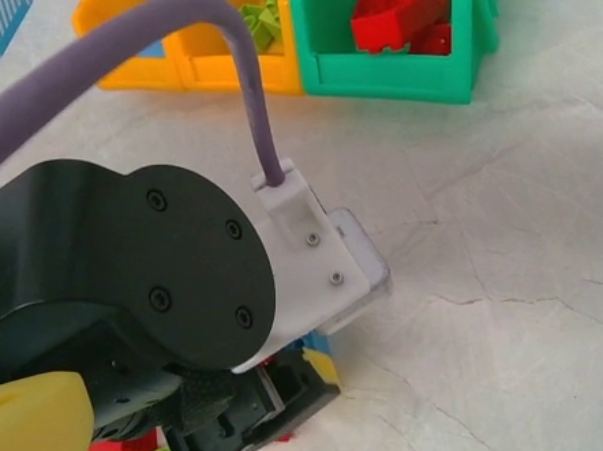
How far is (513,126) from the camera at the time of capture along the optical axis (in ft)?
1.05

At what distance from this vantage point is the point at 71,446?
9.4 cm

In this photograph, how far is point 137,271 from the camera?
12.6cm

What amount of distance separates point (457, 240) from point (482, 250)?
0.62 inches

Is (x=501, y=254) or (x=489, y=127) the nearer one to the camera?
(x=501, y=254)

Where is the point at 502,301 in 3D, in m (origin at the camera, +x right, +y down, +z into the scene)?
(0.110, 0.042, 0.287)

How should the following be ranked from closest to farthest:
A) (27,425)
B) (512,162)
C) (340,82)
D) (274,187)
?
1. (27,425)
2. (274,187)
3. (512,162)
4. (340,82)

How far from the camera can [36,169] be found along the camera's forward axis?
0.12 metres

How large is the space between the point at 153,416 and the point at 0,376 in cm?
8.5

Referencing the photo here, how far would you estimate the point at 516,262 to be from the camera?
0.952 ft

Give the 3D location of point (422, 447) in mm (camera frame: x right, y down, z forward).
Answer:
(64, 117, 283)

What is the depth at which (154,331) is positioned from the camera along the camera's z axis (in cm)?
12.3

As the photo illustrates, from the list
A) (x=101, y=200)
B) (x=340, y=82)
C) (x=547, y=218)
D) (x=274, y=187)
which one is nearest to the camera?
(x=101, y=200)

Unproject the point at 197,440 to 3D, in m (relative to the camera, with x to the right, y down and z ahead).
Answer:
(-0.046, 0.095, 0.247)

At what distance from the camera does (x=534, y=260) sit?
286 mm

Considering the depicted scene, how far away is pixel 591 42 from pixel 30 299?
0.33m

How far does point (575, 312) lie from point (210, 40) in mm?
344

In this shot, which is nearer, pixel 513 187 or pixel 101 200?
pixel 101 200

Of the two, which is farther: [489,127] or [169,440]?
[489,127]

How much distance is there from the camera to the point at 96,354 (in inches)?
5.00

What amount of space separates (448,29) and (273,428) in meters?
0.26

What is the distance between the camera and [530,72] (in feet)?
1.07

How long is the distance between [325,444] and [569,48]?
282mm
